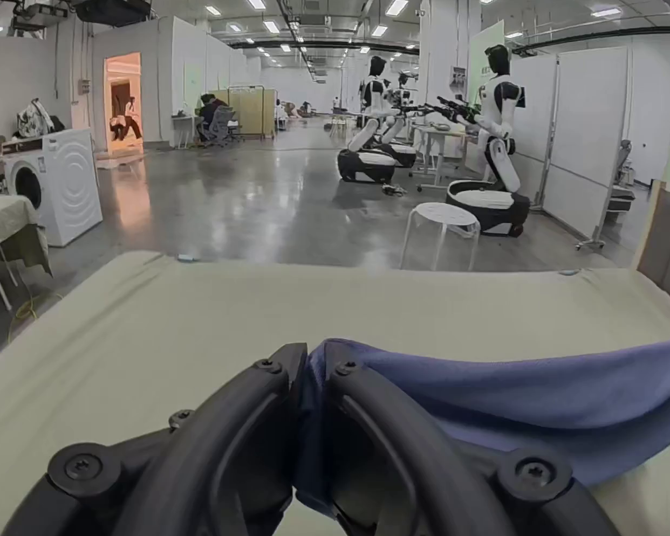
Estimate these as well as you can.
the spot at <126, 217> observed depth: 91.7 inches
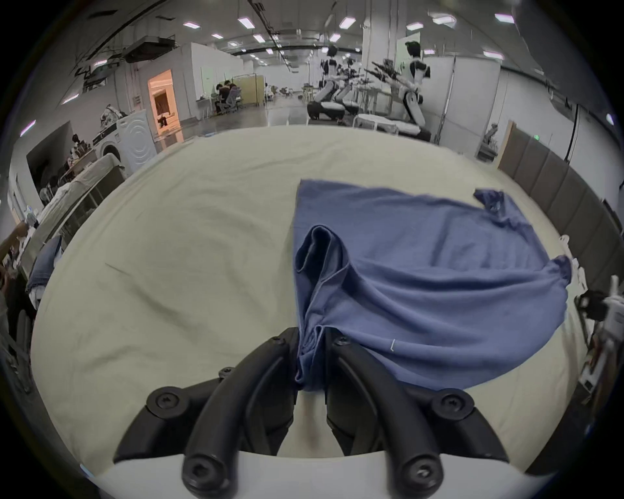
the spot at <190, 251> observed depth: 7.9 inches
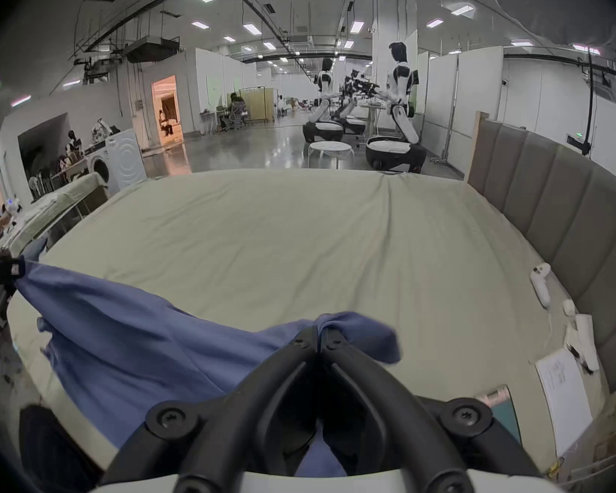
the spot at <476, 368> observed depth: 9.0 inches
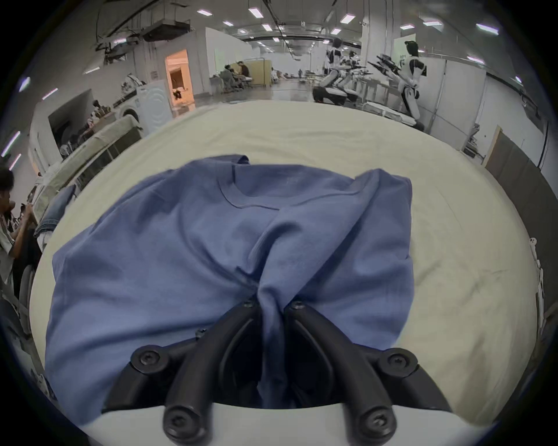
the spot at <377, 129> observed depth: 14.8 inches
